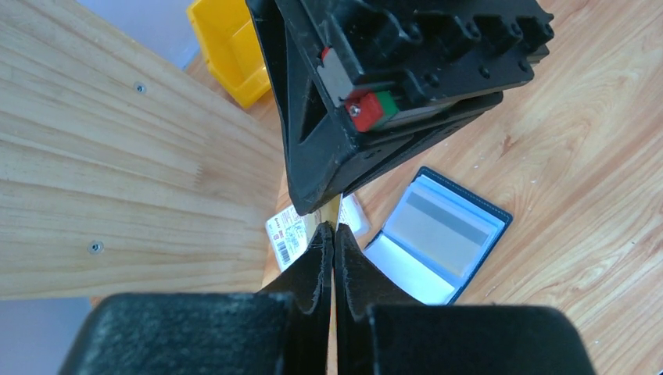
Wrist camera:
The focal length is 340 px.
Which one is closer to the lens, pixel 618,265 or pixel 64,349, in this image? pixel 618,265
depth of pixel 573,300 11.2 inches
Estimate the distance from the camera to pixel 449,162. 14.1 inches
How far would I have to move to get from pixel 167,301 to pixel 476,165 in a straight line? 13.8 inches
Is pixel 476,165 more distant from the camera than 30 inches? Return a boolean. false
